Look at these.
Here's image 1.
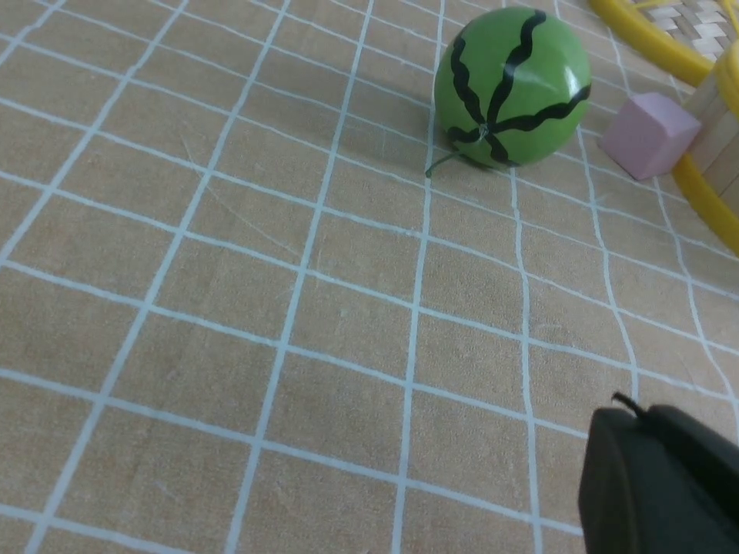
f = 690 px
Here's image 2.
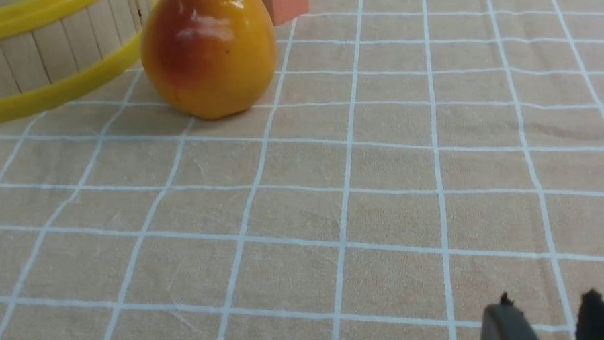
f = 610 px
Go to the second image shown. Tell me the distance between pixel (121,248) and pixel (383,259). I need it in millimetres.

The straight-line distance between pixel (121,248) and pixel (383,259) is 125mm.

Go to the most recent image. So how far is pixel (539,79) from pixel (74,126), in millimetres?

The Euclidean distance from pixel (539,79) to pixel (74,126) measures 286mm.

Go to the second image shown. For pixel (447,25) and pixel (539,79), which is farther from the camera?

As for pixel (447,25) and pixel (539,79), the farther away is pixel (447,25).

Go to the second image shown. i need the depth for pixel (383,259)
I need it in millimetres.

The distance from the camera to pixel (383,259) is 278mm.

